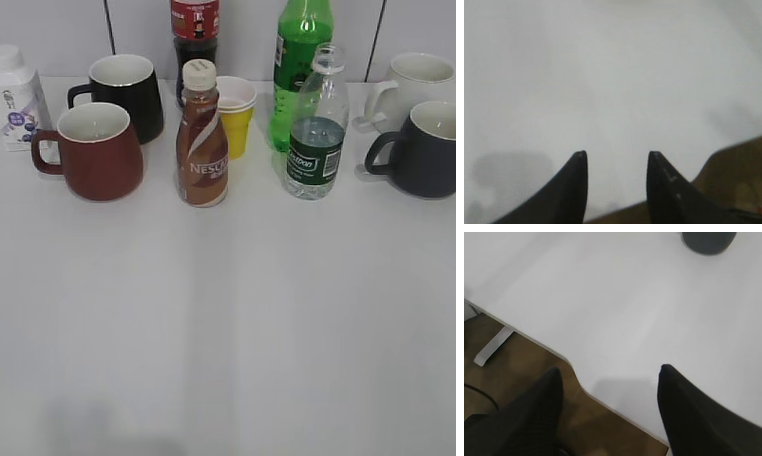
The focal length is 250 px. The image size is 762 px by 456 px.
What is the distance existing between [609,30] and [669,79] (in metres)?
0.116

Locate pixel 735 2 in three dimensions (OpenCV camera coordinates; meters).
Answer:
(0.186, -0.167, 0.385)

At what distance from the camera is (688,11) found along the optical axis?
0.378m

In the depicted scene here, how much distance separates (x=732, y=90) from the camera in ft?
1.043

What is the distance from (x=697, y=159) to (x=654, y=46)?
16.2cm

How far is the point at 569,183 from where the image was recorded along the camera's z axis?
88 mm

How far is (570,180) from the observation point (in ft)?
0.295

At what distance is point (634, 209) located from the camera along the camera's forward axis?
10.27 inches

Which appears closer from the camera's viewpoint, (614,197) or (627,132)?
(614,197)

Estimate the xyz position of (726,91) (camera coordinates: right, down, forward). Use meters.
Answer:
(0.141, -0.026, 0.317)

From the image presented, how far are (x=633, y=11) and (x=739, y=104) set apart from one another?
0.657ft

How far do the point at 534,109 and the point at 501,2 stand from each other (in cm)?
20.0

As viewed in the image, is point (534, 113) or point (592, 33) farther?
point (592, 33)

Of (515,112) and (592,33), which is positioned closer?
(515,112)

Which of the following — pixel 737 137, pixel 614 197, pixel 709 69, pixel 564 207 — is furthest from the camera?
pixel 709 69

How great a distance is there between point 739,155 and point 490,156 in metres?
0.272

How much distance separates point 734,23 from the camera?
366 millimetres

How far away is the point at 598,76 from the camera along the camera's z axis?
0.328 meters

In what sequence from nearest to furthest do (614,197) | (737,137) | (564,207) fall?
(564,207) → (614,197) → (737,137)

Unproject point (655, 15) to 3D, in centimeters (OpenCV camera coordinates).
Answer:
(6.3, -14.4, 37.5)

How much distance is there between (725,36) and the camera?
356 mm

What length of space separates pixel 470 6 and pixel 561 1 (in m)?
0.141

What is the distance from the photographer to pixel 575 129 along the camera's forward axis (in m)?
0.296
